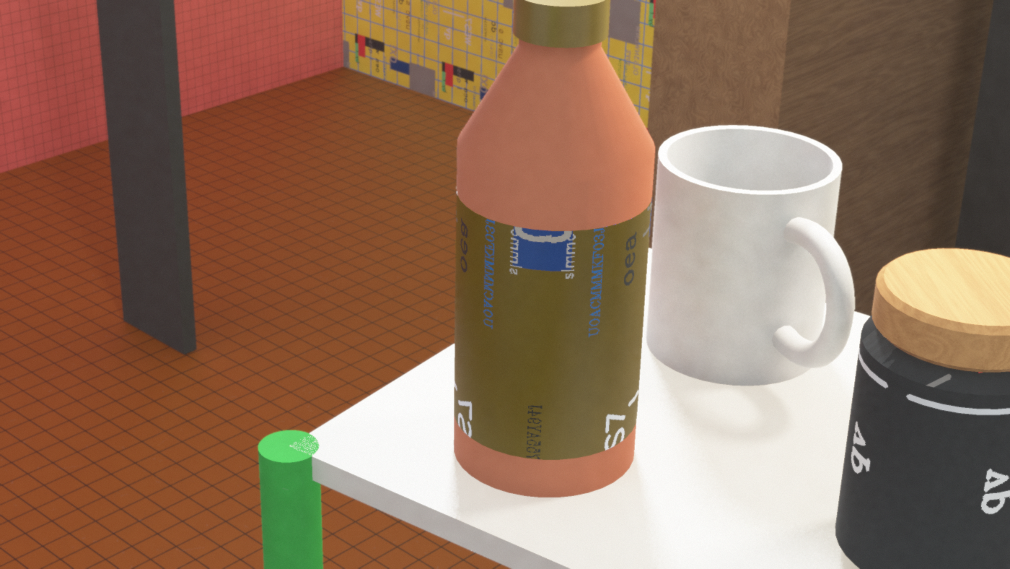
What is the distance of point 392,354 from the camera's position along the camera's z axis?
3.419 metres

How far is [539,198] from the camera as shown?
518mm

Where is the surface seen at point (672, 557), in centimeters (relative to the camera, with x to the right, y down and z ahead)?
(5.3, 8.7, 53.7)

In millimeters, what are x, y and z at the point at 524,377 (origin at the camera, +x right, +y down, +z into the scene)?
(6, 30, 547)

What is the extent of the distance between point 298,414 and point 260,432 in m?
0.095

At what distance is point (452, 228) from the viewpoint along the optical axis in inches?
156.74

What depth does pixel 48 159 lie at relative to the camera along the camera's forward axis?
4301 mm

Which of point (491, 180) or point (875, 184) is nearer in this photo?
point (491, 180)

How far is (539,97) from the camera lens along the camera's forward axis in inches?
20.38

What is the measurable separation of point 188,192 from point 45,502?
136.1 cm

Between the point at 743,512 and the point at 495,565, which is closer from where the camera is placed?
the point at 743,512

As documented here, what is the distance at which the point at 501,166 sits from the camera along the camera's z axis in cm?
52.0

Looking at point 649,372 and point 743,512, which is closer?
point 743,512

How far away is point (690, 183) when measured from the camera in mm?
612

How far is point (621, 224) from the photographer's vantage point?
53.0 cm

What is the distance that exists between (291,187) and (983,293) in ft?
12.318

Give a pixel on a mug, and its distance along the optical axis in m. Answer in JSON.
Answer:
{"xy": [747, 257], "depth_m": 0.614}

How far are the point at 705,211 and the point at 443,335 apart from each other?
9.506ft
